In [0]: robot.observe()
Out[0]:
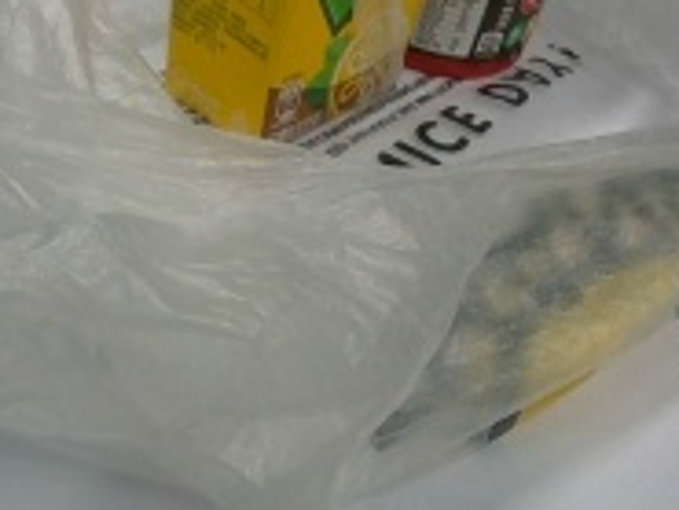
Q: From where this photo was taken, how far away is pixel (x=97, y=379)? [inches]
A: 5.7
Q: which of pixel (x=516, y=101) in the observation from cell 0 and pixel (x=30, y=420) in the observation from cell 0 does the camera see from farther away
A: pixel (x=516, y=101) in the observation from cell 0
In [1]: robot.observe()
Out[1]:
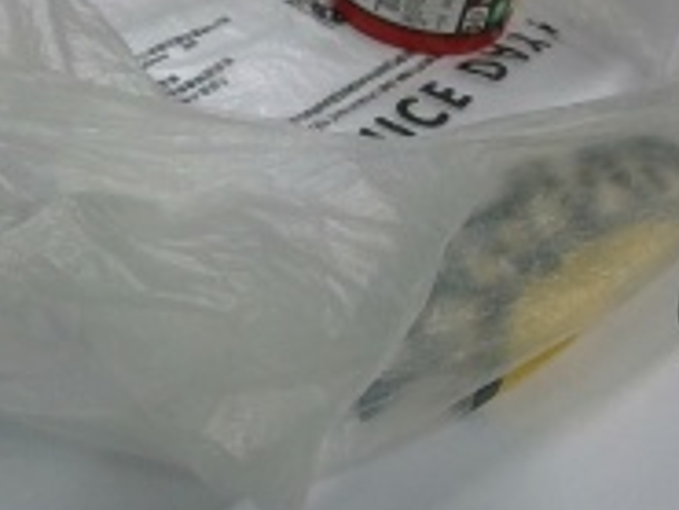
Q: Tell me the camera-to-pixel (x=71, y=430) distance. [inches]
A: 5.9
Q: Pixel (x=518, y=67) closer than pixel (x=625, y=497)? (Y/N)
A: N.
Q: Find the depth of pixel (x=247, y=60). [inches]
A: 9.6
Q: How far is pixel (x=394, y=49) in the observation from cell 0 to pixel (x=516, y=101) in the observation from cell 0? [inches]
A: 2.0
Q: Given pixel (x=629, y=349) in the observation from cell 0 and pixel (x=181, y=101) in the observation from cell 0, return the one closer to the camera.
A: pixel (x=629, y=349) in the observation from cell 0
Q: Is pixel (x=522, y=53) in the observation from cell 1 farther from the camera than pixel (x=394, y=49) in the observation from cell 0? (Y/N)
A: Y.
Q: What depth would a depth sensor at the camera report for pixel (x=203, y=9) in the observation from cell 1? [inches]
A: 10.3
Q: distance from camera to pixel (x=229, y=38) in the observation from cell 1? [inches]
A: 9.9
